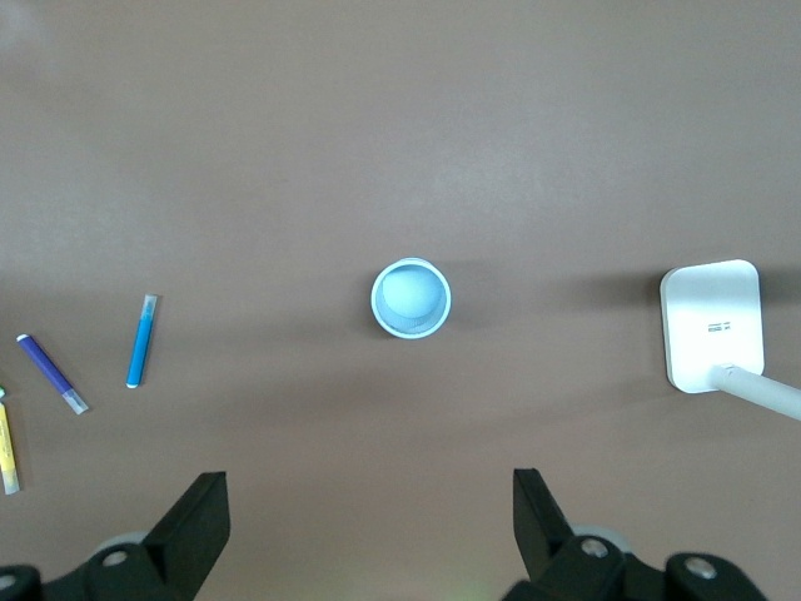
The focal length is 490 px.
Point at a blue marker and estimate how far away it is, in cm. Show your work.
Position in the image: (148, 309)
Edges: (132, 388), (151, 294)
Apparent size = √((151 - 132)² + (388 - 294)²) = 96 px
Real size ≈ 13.2 cm
Depth = focal length · real size / apparent size = 490 · 13.2 / 96 = 67.4 cm
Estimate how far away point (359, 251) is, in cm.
63.8
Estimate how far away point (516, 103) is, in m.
0.608
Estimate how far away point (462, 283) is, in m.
0.641
